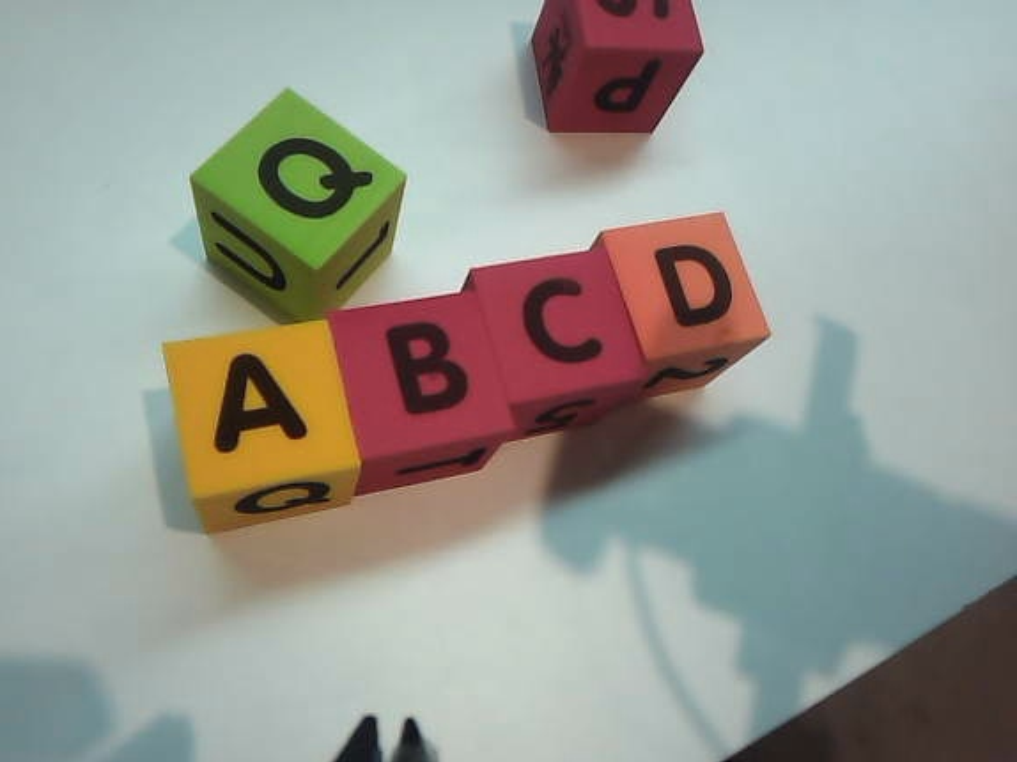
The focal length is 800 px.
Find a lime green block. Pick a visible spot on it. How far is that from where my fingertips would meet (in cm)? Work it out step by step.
Where the fingertips would meet: pixel (386, 750), depth: about 9.5 cm
Lime green block: pixel (298, 202), depth: about 26.4 cm
Ahead = object depth - fingertip depth = 26.4 - 9.5 = 16.9 cm
Right of the fingertips: about -4.5 cm
Down from the fingertips: about -11.1 cm
Distance = sqrt(ahead^2 + right^2 + down^2) = sqrt(16.9^2 + (-4.5)^2 + (-11.1)^2) = 20.7 cm
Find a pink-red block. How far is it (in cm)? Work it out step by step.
Pixel: (617, 61)
Edge pixels: (537, 66), (693, 66)
Size in pixels = 693 - 537 = 156 px
True size: about 6.7 cm
Depth = focal length * true size / size in pixels = 800 * 6.7 / 156 = 34.4 cm
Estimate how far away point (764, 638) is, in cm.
30.3
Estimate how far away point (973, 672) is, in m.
1.13
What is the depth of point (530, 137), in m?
0.35
